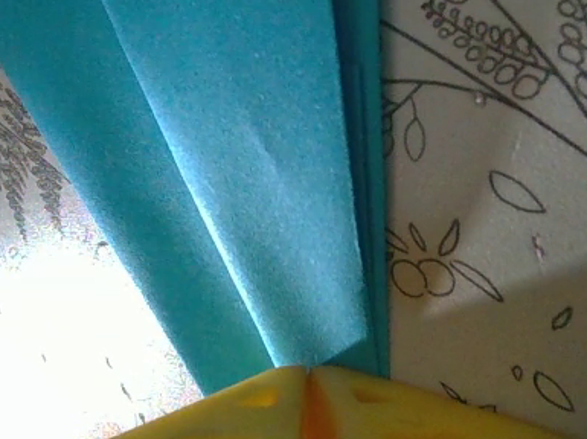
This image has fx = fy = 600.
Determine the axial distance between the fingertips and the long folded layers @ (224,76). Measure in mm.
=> 9 millimetres more.
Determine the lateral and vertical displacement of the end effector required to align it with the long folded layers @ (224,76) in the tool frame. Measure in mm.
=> I'd say 14 millimetres to the left and 49 millimetres up.
